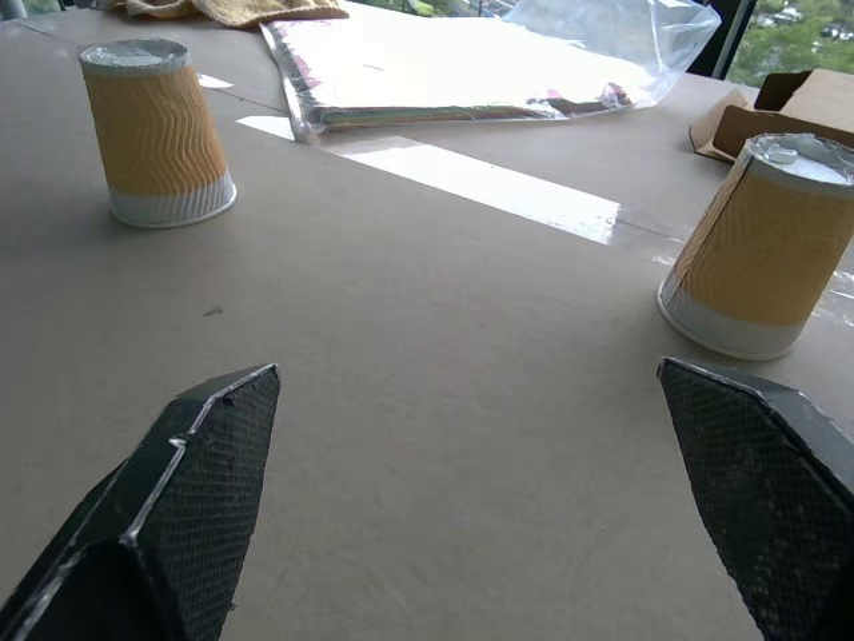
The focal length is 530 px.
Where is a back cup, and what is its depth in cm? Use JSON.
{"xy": [763, 247], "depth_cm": 22.2}
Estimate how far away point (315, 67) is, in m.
0.469
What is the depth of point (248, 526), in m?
0.083
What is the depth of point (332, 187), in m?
0.348
